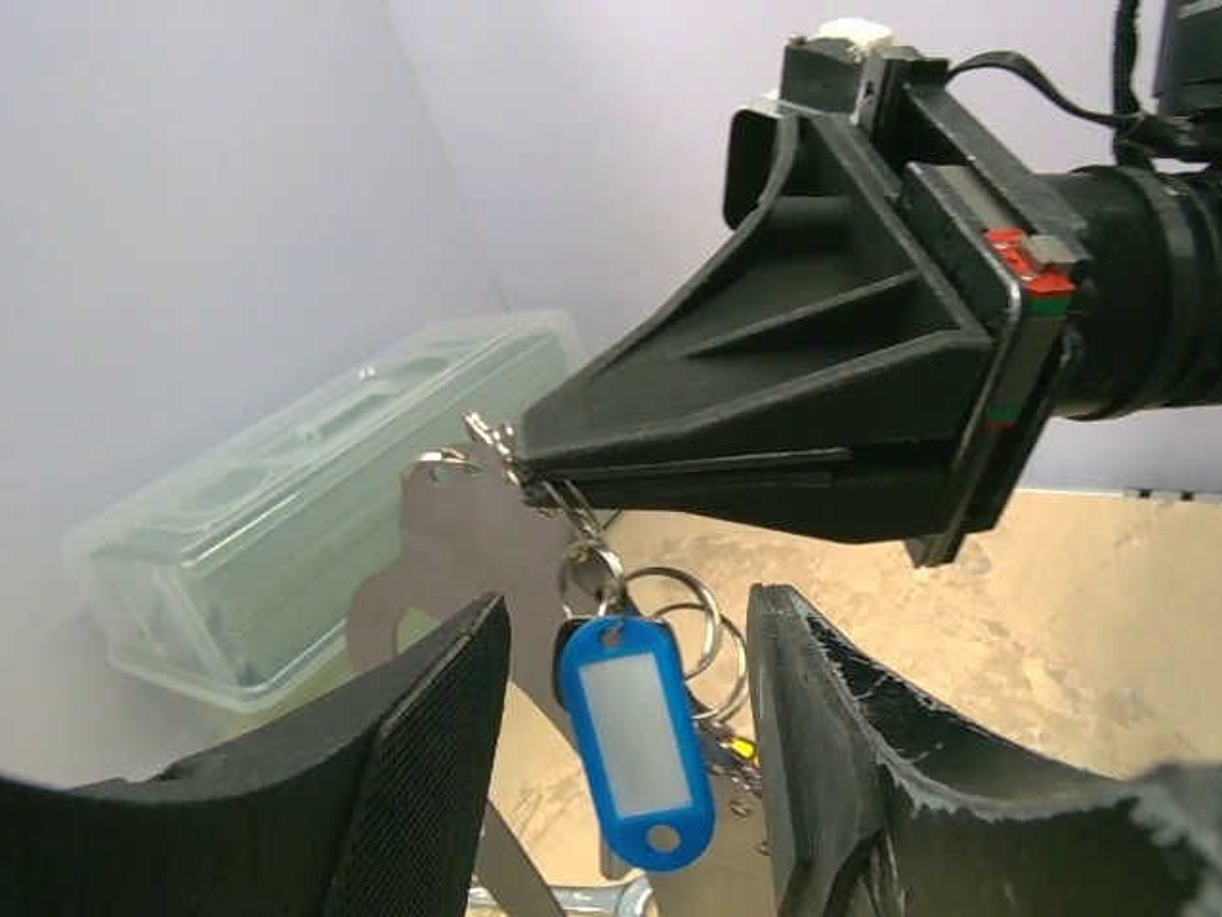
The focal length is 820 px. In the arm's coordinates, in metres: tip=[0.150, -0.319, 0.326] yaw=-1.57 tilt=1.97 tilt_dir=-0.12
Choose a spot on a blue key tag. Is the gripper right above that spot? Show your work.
Blue key tag: at (634, 736)
Going straight down, the gripper lands at: (638, 600)
Offset right in the picture ≈ -0.003 m
Offset up in the picture ≈ -0.021 m
Picture right, in the arm's axes = (cos(yaw), sin(yaw)) = (cos(-1.57), sin(-1.57)) = (0.001, -1.000)
Picture up, in the arm's axes = (-sin(yaw), cos(yaw)) = (1.000, 0.001)
Move = offset right * picture right + offset up * picture up = -0.003 * (0.001, -1.000) + (-0.021) * (1.000, 0.001) = (-0.021, 0.003) m
New position = tip + move = (0.150, -0.319) + (-0.021, 0.003) = (0.129, -0.316) m
Length of the move = sqrt((-0.021)^2 + 0.003^2) = 0.021 m
Lined up (within 0.02 m)? 0.021 >= 0.02, so no
